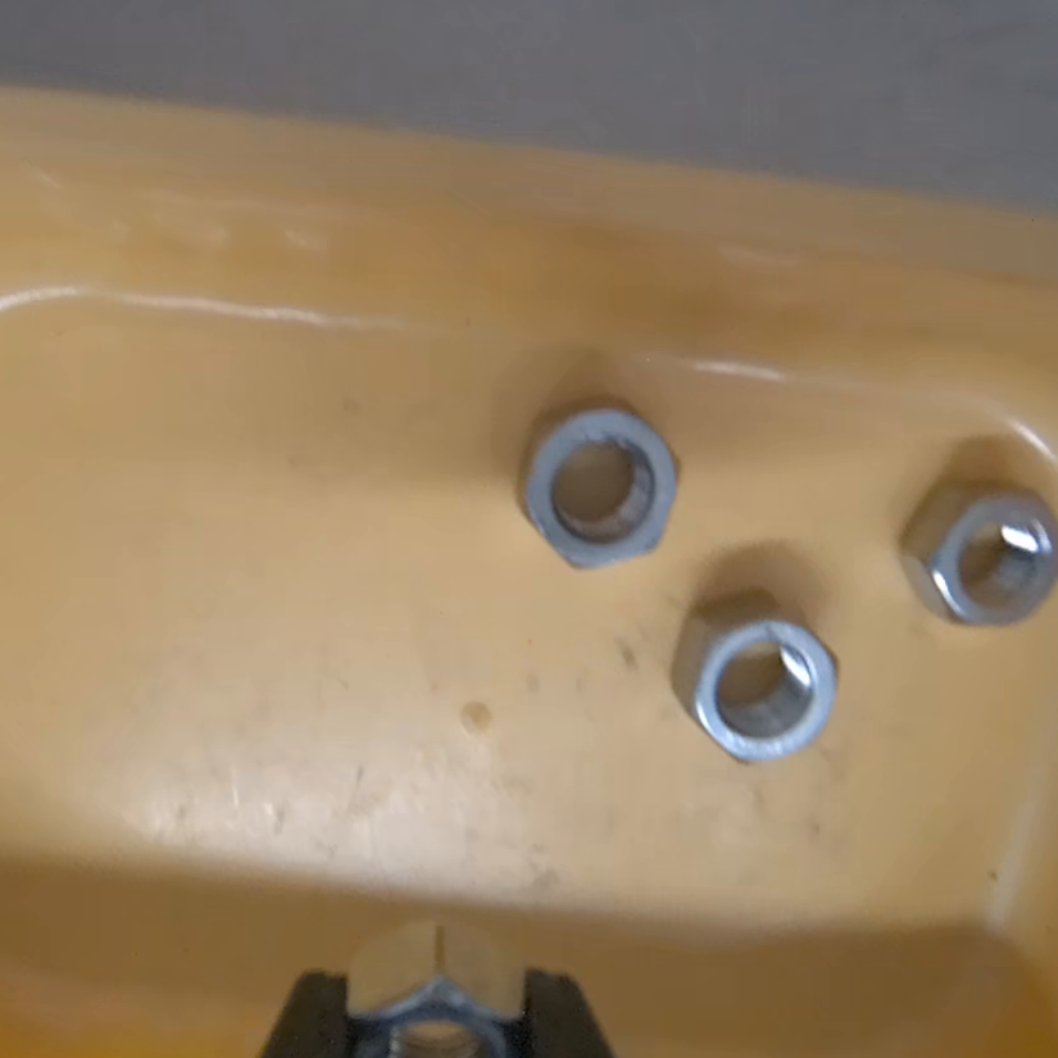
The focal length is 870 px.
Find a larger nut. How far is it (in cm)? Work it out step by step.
Location: (437, 986)
Endpoints: (355, 1030), (511, 1030)
Size in pixels = 511 - 355 = 156 px
Physical size: about 1.5 cm
Distance from the camera = focal length * physical size / size in pixels = 870 * 1.5 / 156 = 8.4 cm
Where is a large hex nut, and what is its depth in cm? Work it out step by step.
Location: (599, 537)
Endpoints: (525, 507), (675, 464)
Size in pixels = sqrt((675 - 525)^2 + (507 - 464)^2) = 156 px
Physical size: about 2.5 cm
Distance from the camera = focal length * physical size / size in pixels = 870 * 2.5 / 156 = 13.9 cm
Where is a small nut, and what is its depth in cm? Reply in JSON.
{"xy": [753, 666], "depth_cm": 15.8}
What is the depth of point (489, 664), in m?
0.161
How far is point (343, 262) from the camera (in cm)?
14.5
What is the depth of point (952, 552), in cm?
14.7
